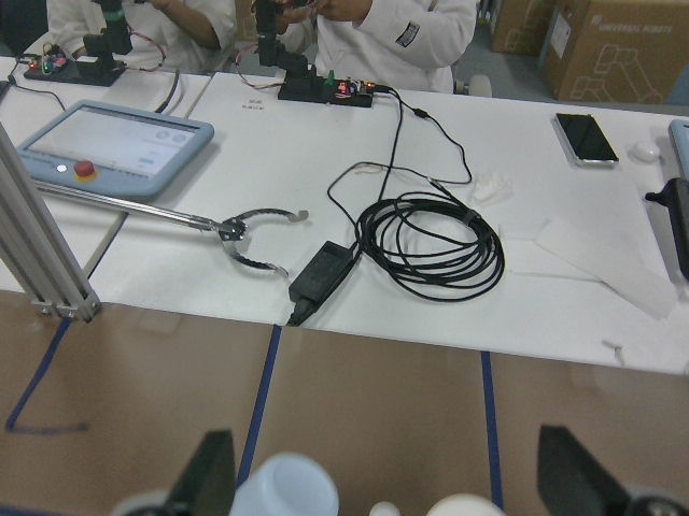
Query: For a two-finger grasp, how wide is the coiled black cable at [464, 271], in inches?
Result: 8.8
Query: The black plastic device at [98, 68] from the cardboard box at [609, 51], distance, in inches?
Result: 84.6
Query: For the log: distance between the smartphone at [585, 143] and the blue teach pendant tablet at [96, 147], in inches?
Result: 34.7
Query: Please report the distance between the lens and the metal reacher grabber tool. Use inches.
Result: 29.5
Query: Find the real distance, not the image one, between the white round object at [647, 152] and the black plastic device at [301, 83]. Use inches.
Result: 26.5
